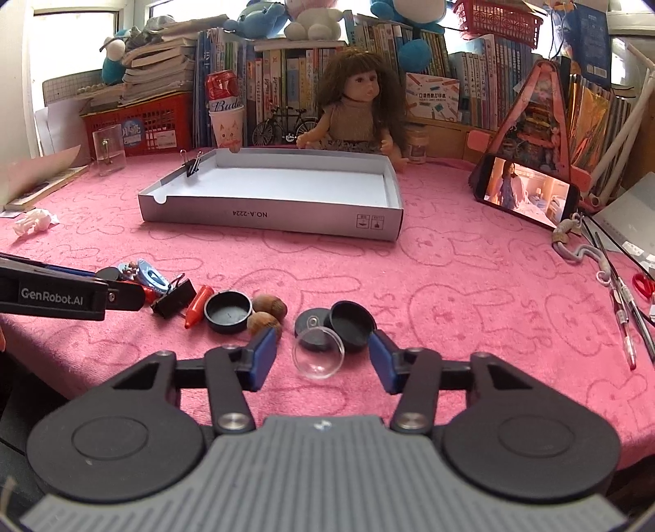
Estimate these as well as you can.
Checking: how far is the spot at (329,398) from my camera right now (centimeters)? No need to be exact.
16
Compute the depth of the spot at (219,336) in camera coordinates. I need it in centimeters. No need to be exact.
20
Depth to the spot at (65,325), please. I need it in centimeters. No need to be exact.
18
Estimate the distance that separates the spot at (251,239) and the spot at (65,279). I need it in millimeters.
202
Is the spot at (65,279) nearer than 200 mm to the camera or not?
Yes
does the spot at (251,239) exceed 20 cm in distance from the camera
Yes
